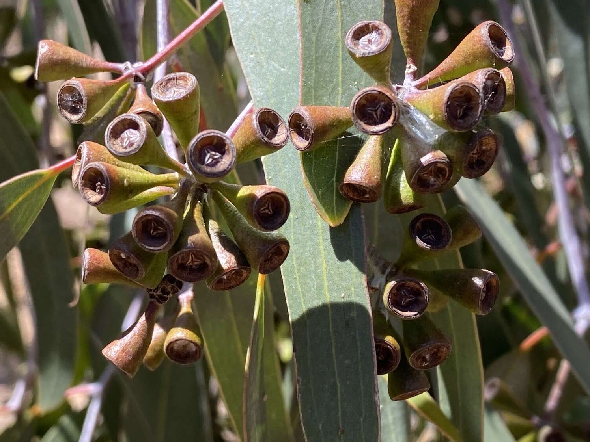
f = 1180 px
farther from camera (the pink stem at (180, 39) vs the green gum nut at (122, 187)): the pink stem
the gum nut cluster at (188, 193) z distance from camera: 0.173 m
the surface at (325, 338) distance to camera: 0.183 m
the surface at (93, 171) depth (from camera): 0.167 m
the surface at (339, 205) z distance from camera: 0.176 m
